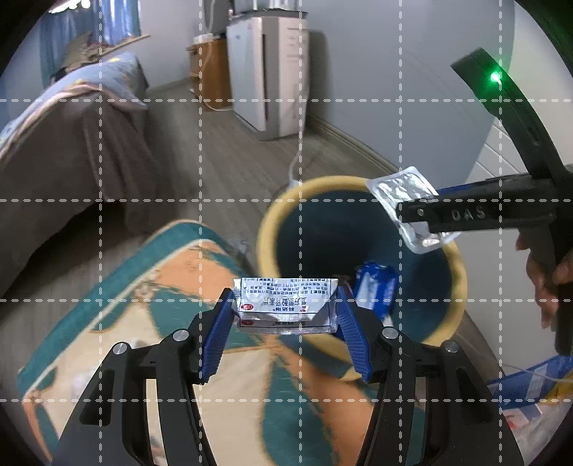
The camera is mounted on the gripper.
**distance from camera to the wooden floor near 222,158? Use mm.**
828

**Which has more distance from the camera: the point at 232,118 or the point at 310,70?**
point at 232,118

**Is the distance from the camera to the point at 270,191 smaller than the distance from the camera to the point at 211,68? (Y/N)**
Y

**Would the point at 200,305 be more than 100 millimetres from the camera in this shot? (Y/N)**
Y

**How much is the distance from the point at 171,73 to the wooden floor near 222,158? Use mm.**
2420

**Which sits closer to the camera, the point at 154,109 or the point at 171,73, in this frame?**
point at 154,109

